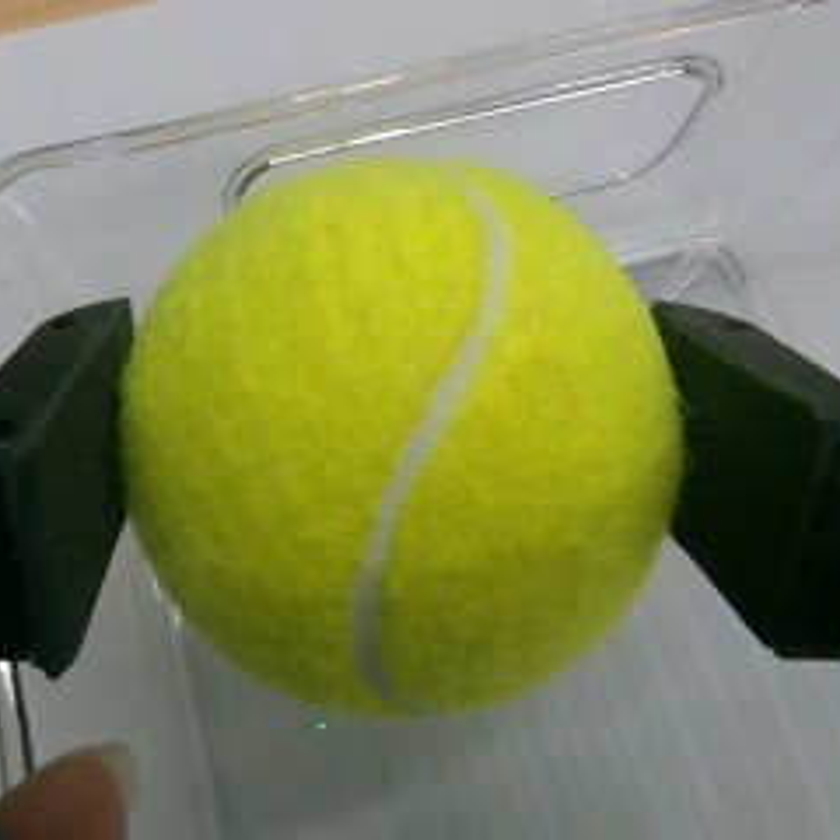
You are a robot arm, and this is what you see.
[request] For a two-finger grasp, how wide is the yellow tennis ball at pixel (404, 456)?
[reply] Best guess: 68 mm.
